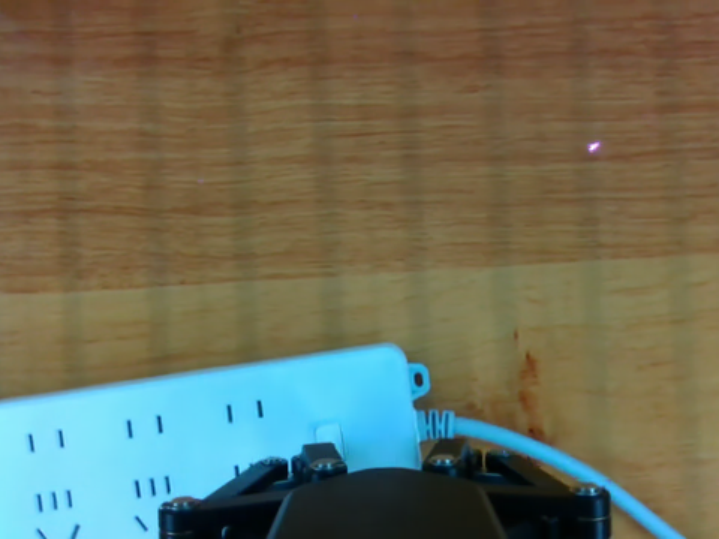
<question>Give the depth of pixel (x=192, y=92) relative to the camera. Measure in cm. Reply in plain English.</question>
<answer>The estimated depth of pixel (x=192, y=92) from the camera is 32.0 centimeters.</answer>
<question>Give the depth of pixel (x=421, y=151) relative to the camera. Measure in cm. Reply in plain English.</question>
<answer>The estimated depth of pixel (x=421, y=151) from the camera is 31.3 centimeters.</answer>
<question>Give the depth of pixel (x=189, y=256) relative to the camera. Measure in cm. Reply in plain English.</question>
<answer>The estimated depth of pixel (x=189, y=256) from the camera is 31.8 centimeters.</answer>
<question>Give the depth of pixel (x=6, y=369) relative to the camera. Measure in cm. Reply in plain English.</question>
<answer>The estimated depth of pixel (x=6, y=369) from the camera is 32.0 centimeters.</answer>
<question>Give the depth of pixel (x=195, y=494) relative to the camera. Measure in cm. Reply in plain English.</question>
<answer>The estimated depth of pixel (x=195, y=494) from the camera is 28.4 centimeters.</answer>
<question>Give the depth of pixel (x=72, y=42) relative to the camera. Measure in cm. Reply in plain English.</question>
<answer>The estimated depth of pixel (x=72, y=42) from the camera is 32.4 centimeters.</answer>
